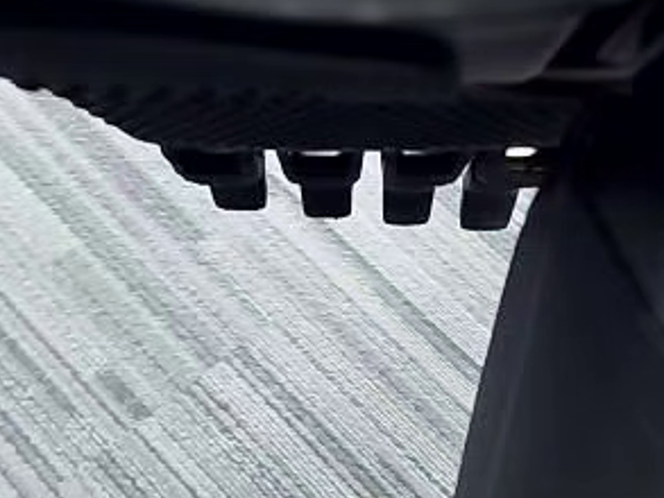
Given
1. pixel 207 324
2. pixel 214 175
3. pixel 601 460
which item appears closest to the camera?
pixel 601 460

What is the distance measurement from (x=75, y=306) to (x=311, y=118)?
1.678 ft

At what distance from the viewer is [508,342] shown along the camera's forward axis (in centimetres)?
6.6

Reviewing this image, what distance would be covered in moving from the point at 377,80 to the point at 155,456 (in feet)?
1.594

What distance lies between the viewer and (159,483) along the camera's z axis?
18.96 inches

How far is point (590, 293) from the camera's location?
0.168ft

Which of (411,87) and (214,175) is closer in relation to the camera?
(411,87)

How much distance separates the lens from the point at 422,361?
536mm

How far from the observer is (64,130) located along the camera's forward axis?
615 millimetres

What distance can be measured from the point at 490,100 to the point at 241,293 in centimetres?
50.1

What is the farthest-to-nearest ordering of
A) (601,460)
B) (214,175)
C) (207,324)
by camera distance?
(207,324), (214,175), (601,460)

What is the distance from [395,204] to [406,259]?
439 mm

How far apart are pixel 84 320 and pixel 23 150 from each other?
170mm

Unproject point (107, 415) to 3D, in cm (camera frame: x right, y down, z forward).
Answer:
(-16.6, 12.4, 50.2)

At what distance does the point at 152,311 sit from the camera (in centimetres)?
54.2

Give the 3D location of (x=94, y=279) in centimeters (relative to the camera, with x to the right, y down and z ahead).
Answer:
(-19.0, 2.6, 55.1)

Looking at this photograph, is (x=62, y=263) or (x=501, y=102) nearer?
(x=501, y=102)

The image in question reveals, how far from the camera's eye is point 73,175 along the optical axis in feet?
1.949

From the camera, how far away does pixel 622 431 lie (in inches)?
1.84

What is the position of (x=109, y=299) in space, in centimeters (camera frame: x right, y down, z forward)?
(-17.6, 4.2, 54.4)

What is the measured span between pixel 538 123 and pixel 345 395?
1.544ft

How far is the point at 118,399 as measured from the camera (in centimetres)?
50.8
